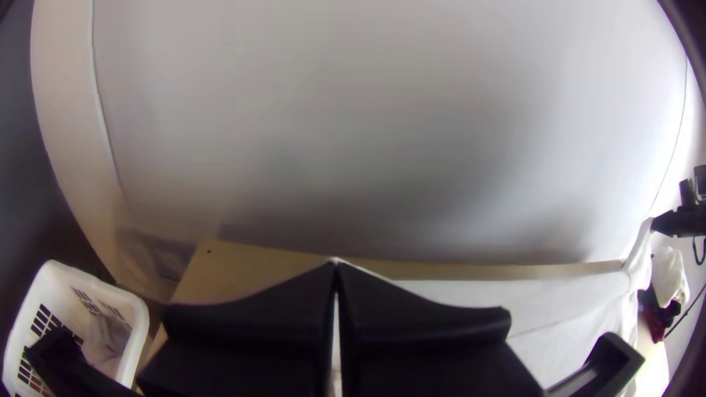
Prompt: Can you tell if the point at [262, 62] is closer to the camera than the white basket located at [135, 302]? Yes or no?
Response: No

